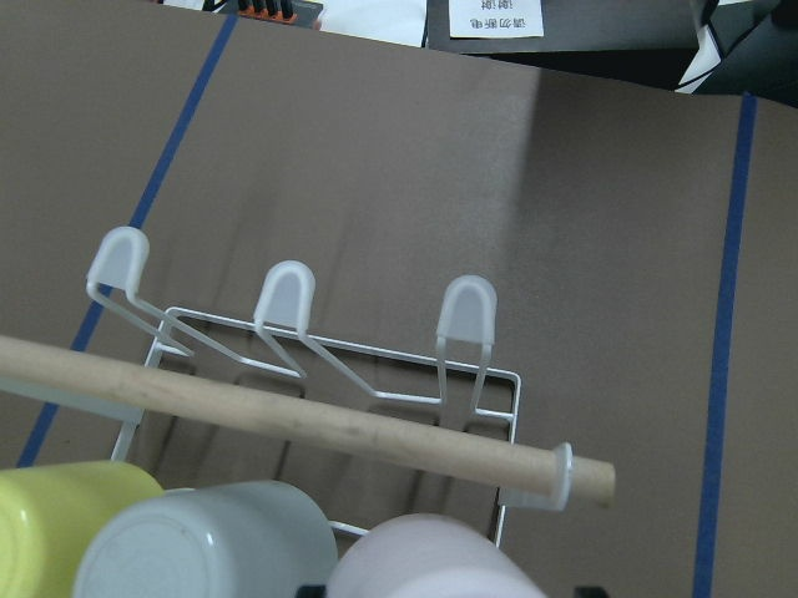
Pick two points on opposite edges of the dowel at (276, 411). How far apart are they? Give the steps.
Actual size ≈ 1.3 cm
Opposite edges: (271, 437), (280, 395)
Size in pixels = √((280 - 271)² + (437 - 395)²) = 43 px
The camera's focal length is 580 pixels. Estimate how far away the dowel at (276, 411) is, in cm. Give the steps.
Distance = focal length × actual size / size in pixels = 580 × 1.3 / 43 = 17.5 cm
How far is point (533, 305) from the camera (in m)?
0.373
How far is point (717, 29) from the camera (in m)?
0.552
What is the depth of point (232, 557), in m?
0.183
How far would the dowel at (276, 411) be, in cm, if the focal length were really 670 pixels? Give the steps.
Distance = focal length × actual size / size in pixels = 670 × 1.3 / 43 = 20.3 cm
